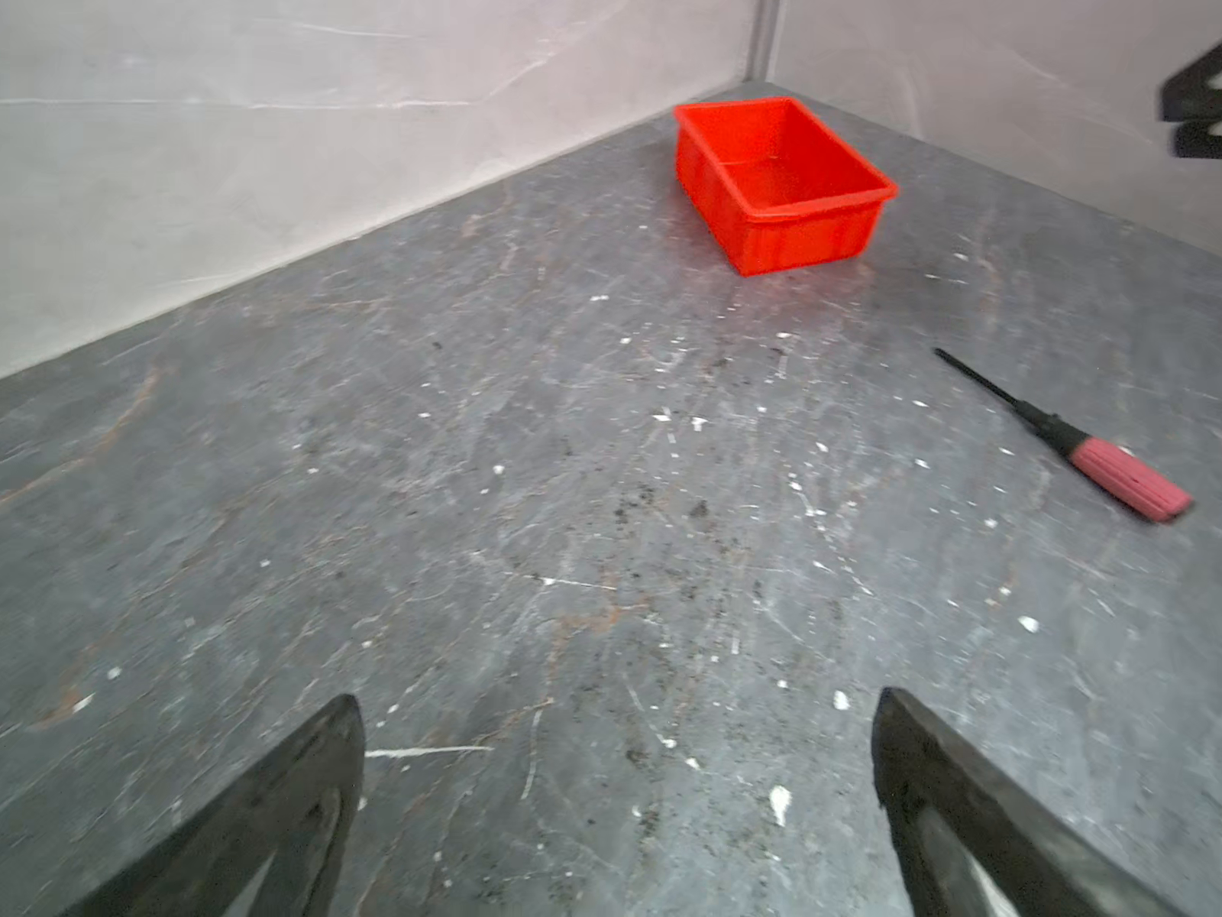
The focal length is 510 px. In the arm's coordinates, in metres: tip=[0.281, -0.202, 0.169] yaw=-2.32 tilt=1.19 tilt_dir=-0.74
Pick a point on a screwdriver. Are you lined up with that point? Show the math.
Screwdriver: at (1133, 482)
Going straight down, the gripper lands at: (625, 844)
Gap right in the image ~ 0.306 m
Gap up in the image ~ 0.157 m
Image right, in the arm's axes = (cos(yaw), sin(yaw)) = (cos(-2.32), sin(-2.32)) = (-0.681, -0.732)
Image up, in the arm's axes = (-sin(yaw), cos(yaw)) = (0.732, -0.681)
Move = gap right * image right + gap up * image up = 0.306 * (-0.681, -0.732) + 0.157 * (0.732, -0.681) = (-0.093, -0.331) m
Goal = tip + move = (0.281, -0.202) + (-0.093, -0.331) = (0.188, -0.533) m
Length of the move = sqrt((-0.093)**2 + (-0.331)**2) = 0.344 m
Lined up (within 0.02 m)? 0.344 >= 0.02, so no
